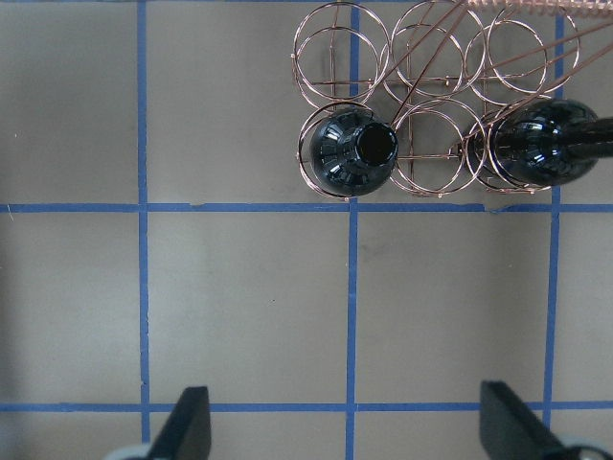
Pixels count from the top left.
Pixel (332, 52) — depth? Round it.
Roughly 20 inches from the viewpoint.
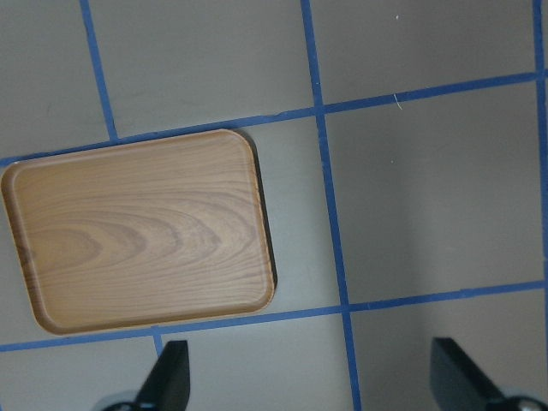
Pixel (169, 235) — depth? Round it.
Roughly 19 inches from the viewpoint.
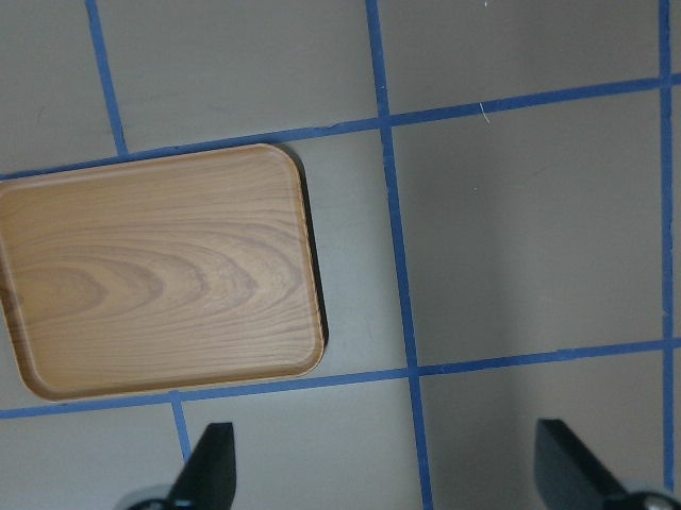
Pixel (265, 196) — depth? Round it.
Roughly 18 inches from the viewpoint.
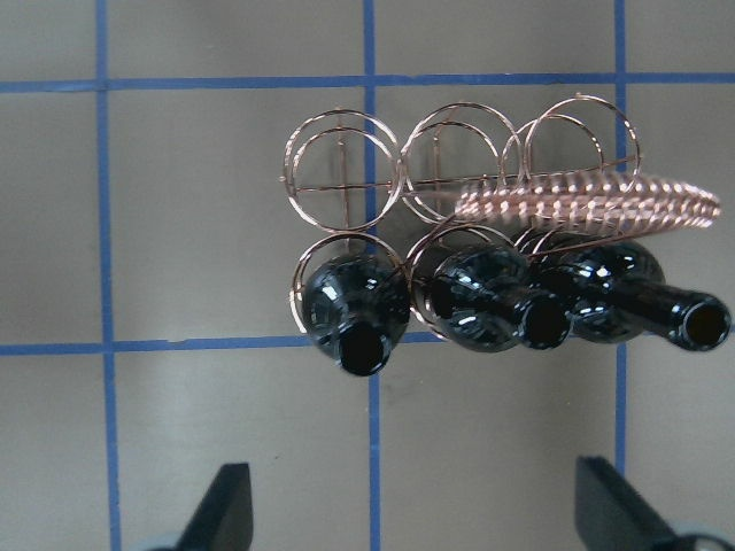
Pixel (624, 369) — depth? Round it.
Roughly 20 inches from the viewpoint.
